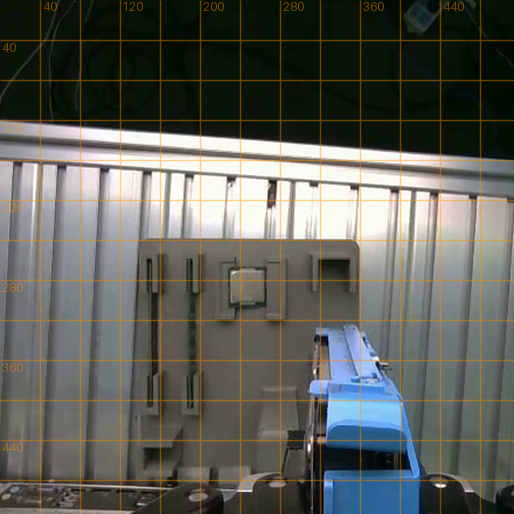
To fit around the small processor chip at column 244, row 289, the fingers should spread 0.03 meters.
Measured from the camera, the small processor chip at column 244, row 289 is 0.43 meters away.
